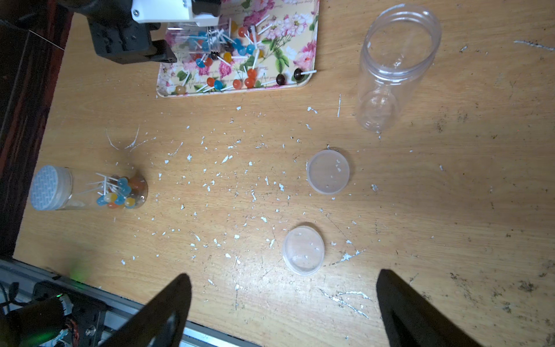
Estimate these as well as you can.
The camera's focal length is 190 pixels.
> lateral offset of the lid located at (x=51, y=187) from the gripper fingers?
11.5in left, more or less.
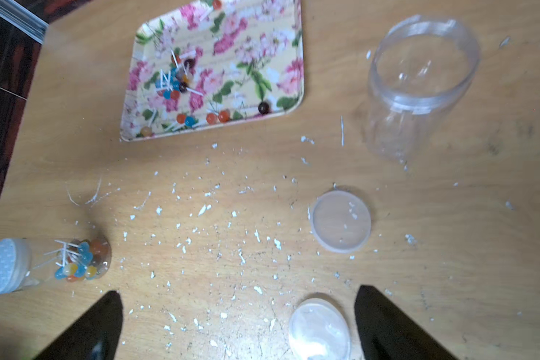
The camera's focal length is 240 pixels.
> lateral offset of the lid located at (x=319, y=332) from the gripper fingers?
3.1in right, more or less.
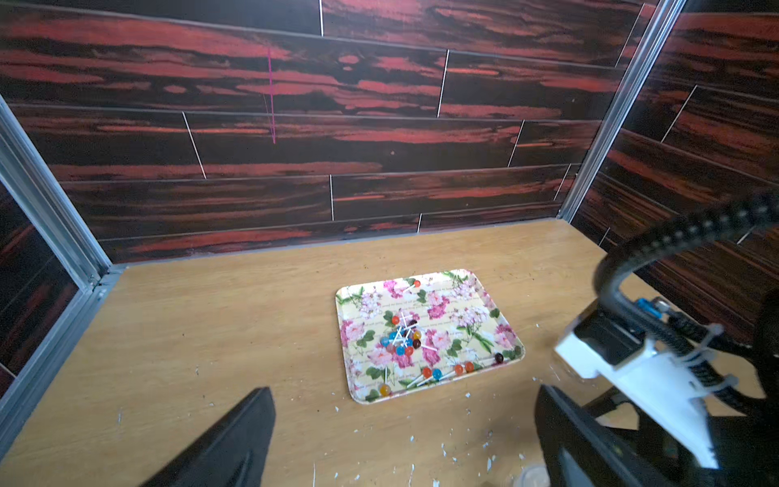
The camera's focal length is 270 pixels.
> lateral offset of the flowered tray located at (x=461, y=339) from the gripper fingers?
4.2in right, more or less.
